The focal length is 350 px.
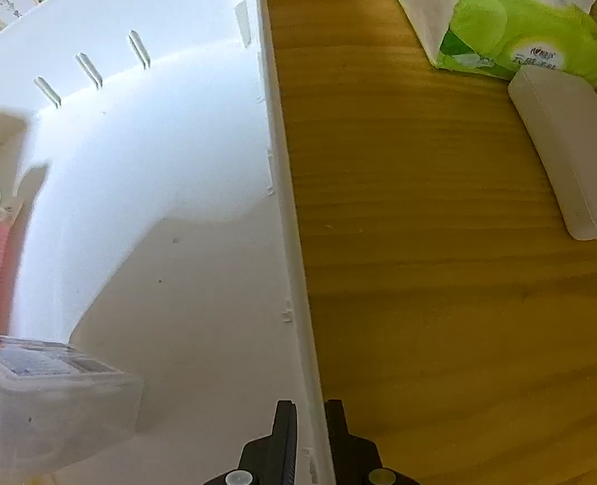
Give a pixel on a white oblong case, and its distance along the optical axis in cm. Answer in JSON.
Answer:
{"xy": [578, 150], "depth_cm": 13.9}

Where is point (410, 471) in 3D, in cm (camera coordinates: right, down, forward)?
(5.0, 9.8, 12.1)

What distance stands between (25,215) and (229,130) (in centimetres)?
14.4

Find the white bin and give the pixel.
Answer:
(281,162)

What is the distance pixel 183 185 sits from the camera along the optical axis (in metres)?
0.168

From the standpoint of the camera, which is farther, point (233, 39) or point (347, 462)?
point (233, 39)

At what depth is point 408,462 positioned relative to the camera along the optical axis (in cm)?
12.3

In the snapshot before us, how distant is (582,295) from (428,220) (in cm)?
10.0

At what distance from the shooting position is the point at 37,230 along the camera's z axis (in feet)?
0.559

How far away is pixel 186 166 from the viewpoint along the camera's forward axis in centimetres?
17.2

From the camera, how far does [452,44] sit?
0.162 meters

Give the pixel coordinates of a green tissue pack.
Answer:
(505, 10)

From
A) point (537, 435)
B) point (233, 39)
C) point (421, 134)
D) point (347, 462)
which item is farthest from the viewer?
point (233, 39)

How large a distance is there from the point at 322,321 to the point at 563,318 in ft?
0.420

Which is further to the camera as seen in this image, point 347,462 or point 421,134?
point 421,134

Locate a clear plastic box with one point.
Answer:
(23,403)

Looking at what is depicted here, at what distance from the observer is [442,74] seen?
0.186 metres

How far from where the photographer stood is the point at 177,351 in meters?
0.142

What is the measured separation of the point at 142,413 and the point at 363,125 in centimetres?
18.0

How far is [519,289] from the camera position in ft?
0.474

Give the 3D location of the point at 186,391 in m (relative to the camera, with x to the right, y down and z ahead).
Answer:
(-0.050, 0.063, 0.136)
